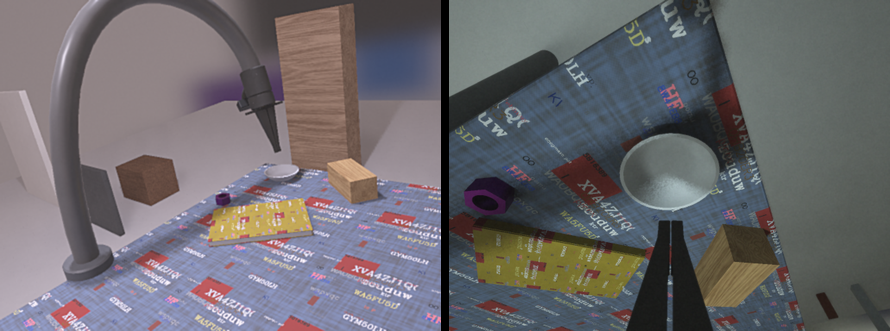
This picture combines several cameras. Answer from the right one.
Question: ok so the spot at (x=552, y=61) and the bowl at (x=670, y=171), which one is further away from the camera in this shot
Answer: spot at (x=552, y=61)

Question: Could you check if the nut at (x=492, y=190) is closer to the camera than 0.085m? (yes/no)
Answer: No

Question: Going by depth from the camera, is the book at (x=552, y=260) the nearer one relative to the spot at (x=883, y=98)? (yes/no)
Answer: Yes

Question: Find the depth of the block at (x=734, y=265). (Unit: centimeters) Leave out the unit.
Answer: 23.5

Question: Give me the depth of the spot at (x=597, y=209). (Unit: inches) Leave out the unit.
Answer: 9.4

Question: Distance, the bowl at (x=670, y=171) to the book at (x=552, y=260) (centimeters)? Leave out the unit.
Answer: 19.7

